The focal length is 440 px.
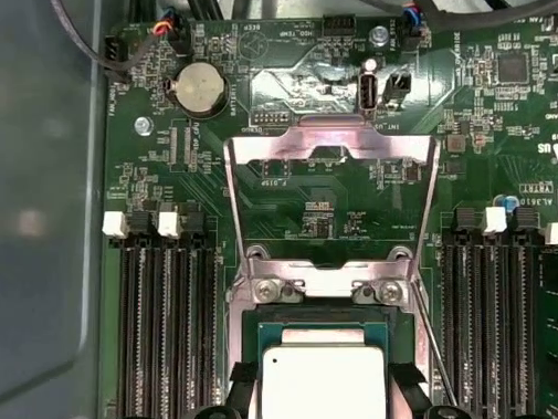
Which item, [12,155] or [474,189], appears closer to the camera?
[12,155]

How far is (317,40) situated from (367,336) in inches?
4.55

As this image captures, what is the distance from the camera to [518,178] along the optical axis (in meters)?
0.163

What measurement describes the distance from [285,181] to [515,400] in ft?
0.387

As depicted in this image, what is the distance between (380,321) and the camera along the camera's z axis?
0.153 metres

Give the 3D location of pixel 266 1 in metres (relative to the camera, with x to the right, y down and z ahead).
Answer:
(-0.005, -0.092, 0.193)

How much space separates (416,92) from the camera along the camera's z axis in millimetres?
169

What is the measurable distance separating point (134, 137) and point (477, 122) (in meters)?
0.137

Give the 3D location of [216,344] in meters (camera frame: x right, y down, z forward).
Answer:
(-0.024, 0.052, 0.169)

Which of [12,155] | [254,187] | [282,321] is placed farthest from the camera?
[254,187]

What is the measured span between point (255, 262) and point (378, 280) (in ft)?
0.152

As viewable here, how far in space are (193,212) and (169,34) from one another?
6.8cm

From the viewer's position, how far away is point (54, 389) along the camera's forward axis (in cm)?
15.2

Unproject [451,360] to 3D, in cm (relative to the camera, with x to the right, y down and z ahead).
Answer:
(6.4, 5.6, 15.9)

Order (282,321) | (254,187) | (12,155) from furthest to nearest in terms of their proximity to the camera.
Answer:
(254,187), (282,321), (12,155)

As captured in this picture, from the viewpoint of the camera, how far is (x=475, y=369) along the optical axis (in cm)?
15.8

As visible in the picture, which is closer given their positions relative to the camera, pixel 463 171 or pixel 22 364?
pixel 22 364

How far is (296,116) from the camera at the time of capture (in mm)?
174

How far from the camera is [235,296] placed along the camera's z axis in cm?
16.9

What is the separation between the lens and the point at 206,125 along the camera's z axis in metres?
0.177

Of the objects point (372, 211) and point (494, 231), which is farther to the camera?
point (372, 211)

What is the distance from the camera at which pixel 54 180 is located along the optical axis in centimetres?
15.2

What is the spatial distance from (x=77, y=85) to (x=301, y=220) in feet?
0.320
